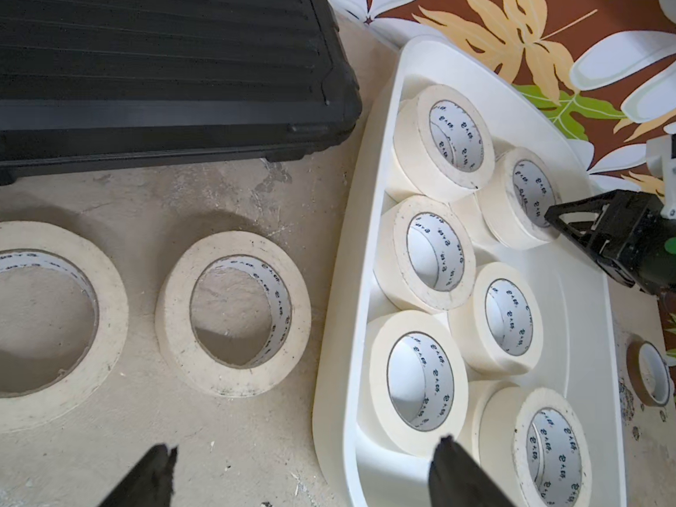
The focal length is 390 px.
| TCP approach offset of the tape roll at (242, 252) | 20.9cm. |
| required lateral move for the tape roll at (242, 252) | Left. |
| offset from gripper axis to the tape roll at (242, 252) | 5.3cm to the left and 5.5cm down. |
